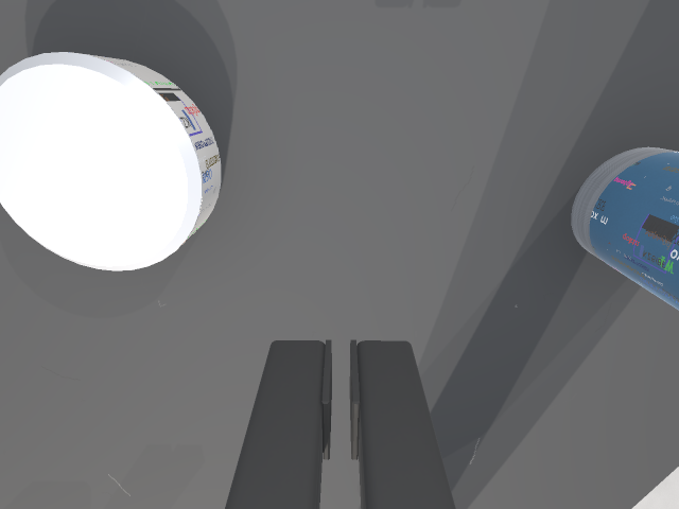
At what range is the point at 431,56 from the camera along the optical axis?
0.522 ft

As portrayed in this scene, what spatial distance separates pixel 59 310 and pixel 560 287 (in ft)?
0.903

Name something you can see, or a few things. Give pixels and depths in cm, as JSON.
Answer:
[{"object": "can", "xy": [104, 159], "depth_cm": 14.2}]

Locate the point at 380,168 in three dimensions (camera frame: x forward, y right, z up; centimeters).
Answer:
(17.8, 1.9, 4.1)

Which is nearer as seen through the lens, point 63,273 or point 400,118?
point 400,118

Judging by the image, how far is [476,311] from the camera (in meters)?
0.209

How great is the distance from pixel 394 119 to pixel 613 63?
0.095m

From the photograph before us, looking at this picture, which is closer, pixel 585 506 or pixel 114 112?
pixel 114 112

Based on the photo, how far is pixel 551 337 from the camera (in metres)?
0.216

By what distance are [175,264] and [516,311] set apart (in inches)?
7.34

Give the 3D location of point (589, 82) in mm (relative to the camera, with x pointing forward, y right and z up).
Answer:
(163, 108, 75)

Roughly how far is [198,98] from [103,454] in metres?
0.243

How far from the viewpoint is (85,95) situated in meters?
0.133

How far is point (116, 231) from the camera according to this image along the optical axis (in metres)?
0.153

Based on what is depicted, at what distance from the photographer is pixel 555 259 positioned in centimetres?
19.6

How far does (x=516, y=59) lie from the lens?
0.523 ft

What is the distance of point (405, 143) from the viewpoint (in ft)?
0.568
